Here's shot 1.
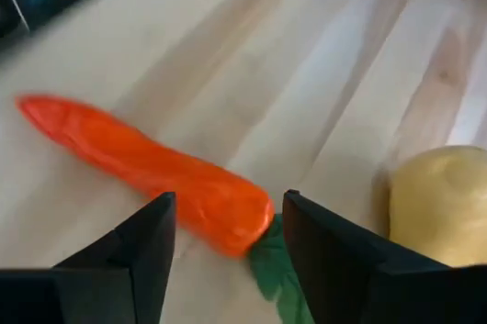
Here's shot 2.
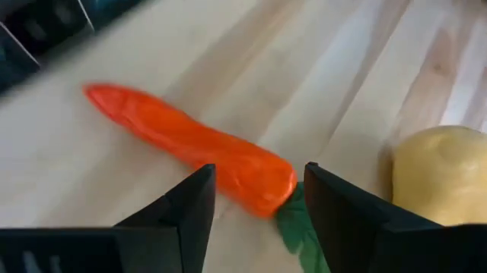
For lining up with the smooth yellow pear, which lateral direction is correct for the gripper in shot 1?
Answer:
right
